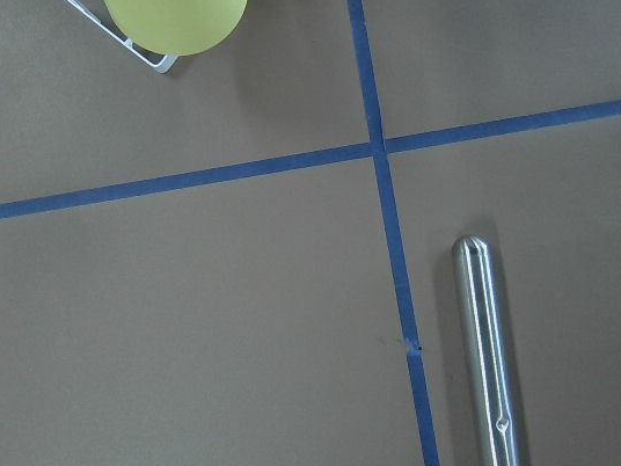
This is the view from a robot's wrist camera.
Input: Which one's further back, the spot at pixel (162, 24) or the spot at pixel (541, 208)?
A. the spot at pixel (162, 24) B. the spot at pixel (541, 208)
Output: B. the spot at pixel (541, 208)
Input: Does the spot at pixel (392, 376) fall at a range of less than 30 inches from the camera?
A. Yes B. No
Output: A. Yes
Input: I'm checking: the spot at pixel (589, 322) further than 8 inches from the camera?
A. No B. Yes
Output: B. Yes
